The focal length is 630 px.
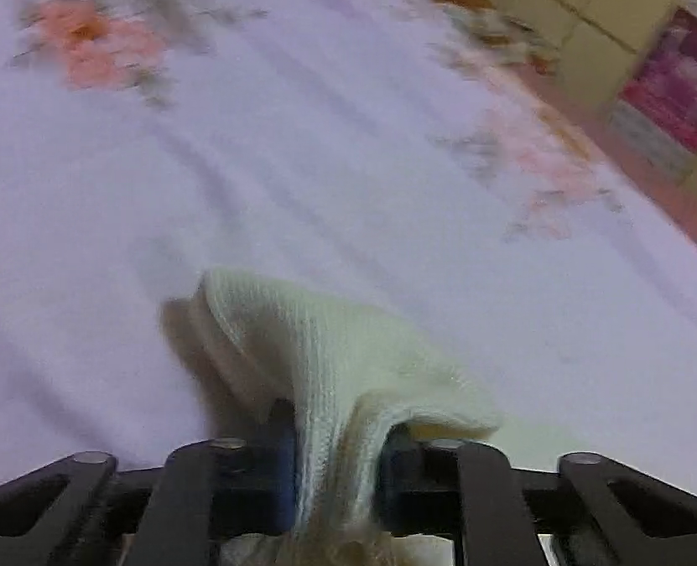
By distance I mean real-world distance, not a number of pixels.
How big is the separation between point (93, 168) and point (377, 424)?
120mm

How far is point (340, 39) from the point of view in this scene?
316mm

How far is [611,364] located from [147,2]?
0.254 metres

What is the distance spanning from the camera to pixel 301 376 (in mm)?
130

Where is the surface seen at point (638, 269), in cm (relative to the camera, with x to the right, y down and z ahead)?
(15.1, -0.6, 30.3)

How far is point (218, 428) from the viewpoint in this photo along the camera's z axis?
13.8 centimetres

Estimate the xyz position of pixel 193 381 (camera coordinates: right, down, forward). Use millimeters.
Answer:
(-37, 23, 144)

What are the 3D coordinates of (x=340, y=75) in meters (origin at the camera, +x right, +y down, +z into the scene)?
(-0.004, -0.100, 0.291)

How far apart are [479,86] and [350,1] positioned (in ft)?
0.306

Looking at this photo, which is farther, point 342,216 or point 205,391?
point 342,216

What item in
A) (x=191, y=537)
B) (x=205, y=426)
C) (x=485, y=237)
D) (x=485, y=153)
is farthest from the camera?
(x=485, y=153)

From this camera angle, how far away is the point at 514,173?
1.004 feet

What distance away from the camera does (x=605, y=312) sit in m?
0.258

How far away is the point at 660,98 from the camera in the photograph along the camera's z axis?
7.122 ft

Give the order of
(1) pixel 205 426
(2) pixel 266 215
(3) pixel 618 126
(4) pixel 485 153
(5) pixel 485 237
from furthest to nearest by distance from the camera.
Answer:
(3) pixel 618 126 → (4) pixel 485 153 → (5) pixel 485 237 → (2) pixel 266 215 → (1) pixel 205 426

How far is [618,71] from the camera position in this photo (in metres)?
2.224

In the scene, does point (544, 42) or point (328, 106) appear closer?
point (328, 106)

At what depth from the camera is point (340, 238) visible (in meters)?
0.212

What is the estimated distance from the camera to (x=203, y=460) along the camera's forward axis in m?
0.095

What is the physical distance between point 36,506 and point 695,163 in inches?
101.51

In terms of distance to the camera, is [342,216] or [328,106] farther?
[328,106]

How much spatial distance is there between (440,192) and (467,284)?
0.174 ft

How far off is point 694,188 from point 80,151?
2.518 meters
